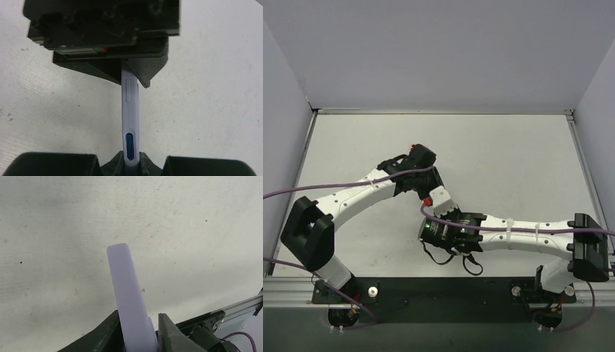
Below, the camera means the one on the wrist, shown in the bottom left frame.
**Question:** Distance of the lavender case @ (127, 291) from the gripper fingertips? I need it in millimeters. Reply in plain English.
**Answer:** Distance from the claw tips to the lavender case @ (127, 291) is estimated at 39 mm.

